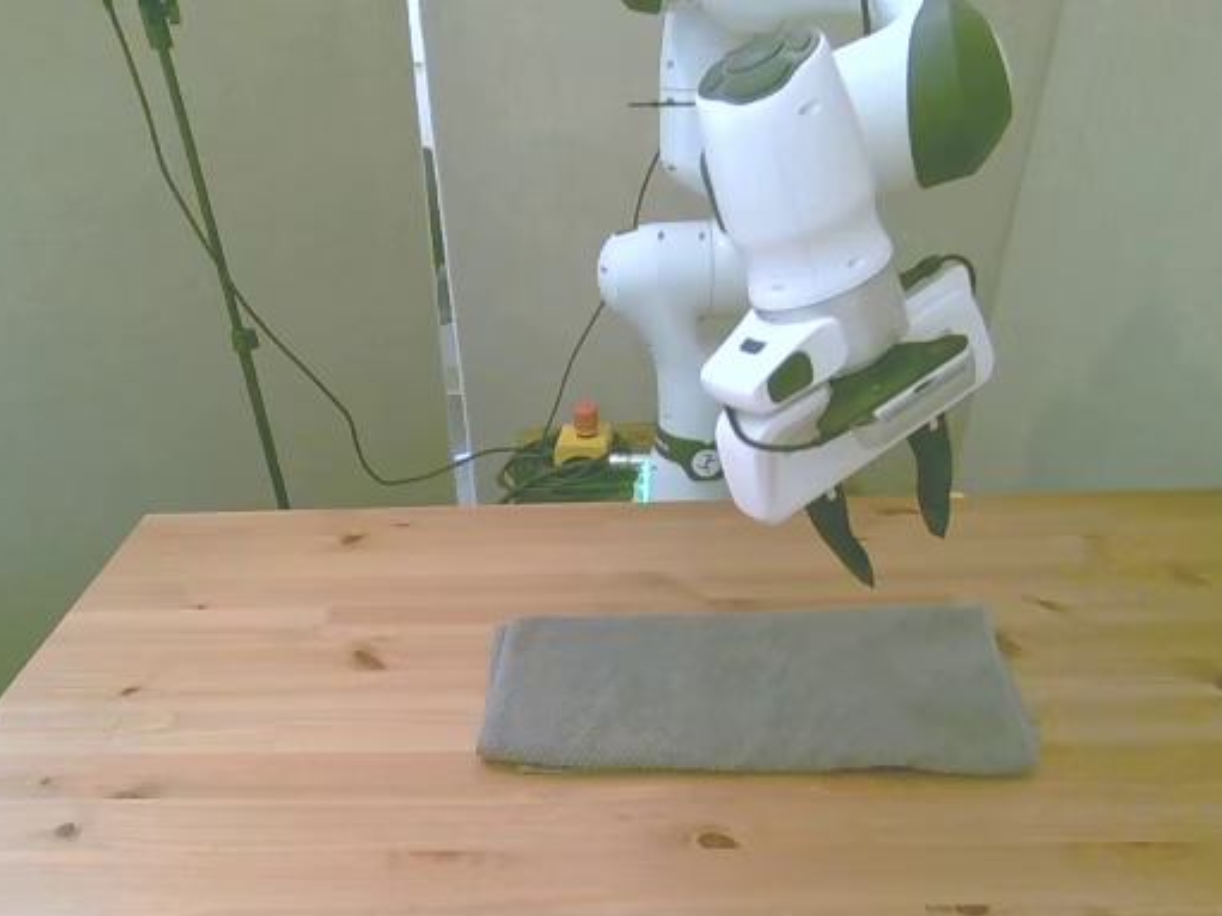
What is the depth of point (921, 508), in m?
0.683
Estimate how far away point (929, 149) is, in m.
0.555
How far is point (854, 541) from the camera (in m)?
0.646
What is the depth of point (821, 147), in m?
0.495
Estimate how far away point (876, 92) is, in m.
0.547
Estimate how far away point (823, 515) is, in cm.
63.8
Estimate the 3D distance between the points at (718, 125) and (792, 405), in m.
0.161
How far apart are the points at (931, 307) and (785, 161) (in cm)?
15.6
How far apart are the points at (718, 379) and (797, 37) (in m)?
0.184
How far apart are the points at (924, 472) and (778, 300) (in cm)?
18.5
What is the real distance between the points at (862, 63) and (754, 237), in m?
0.131
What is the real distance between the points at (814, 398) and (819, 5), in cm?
33.1
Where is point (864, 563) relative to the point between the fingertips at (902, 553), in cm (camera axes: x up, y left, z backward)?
-0.7, 3.6, 2.6
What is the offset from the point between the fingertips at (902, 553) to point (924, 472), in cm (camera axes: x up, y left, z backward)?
5.5, -0.4, 2.9
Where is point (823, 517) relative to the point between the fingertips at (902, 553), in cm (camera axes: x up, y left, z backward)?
2.3, 6.8, 4.0
